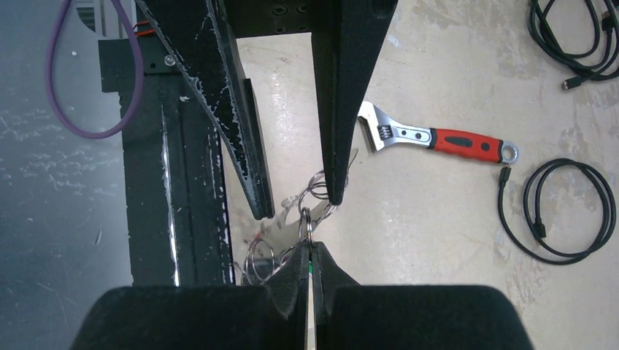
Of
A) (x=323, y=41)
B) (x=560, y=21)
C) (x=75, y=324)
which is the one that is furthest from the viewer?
(x=560, y=21)

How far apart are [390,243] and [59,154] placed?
1.354 feet

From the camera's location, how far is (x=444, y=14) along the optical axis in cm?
46.0

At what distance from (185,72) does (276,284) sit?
2.53 inches

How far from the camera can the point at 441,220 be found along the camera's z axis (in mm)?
426

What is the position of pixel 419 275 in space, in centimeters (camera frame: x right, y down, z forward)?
(13.6, 12.6, 41.3)

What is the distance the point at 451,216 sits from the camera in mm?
428

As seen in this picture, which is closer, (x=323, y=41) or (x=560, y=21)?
(x=323, y=41)

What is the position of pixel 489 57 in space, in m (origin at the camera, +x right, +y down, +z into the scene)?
(0.257, -0.180, 0.464)

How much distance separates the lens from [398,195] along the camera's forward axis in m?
0.42

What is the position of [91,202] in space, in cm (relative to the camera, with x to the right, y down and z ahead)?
(-25.8, 2.7, 36.2)

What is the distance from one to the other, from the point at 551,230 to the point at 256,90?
45.6 cm

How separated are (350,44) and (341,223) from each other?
0.33 m

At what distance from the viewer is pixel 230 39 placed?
0.299ft

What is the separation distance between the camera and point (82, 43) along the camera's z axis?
0.38 m

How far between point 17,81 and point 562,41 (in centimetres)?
74.7

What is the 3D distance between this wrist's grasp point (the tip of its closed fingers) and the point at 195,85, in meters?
0.08

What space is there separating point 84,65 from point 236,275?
1.024ft

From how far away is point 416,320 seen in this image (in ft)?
0.10

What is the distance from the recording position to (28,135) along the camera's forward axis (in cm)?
36.0

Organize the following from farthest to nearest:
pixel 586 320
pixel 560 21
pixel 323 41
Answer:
pixel 560 21
pixel 586 320
pixel 323 41

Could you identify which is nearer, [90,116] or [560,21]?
[90,116]

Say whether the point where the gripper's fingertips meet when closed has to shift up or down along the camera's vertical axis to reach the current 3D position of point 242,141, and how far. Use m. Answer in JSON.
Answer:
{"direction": "up", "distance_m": 0.039}

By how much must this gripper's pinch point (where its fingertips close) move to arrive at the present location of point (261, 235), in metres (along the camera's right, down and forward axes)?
(-0.064, 0.043, 0.242)

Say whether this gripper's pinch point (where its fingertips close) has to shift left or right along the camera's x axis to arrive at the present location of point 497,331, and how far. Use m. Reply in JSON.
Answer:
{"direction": "right", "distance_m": 0.020}

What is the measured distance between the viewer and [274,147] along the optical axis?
404 mm
